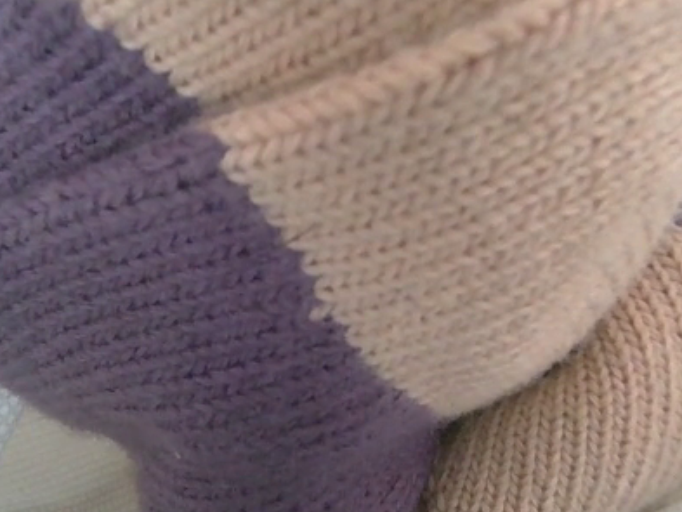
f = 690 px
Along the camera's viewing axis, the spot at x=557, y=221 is 5 centimetres out.
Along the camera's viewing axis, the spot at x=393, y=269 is 5 centimetres out.
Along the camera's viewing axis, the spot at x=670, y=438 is 7 centimetres out.
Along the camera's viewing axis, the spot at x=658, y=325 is 6 centimetres out.
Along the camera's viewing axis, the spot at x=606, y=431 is 6 centimetres out.
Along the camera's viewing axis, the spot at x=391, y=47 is 4 centimetres out.
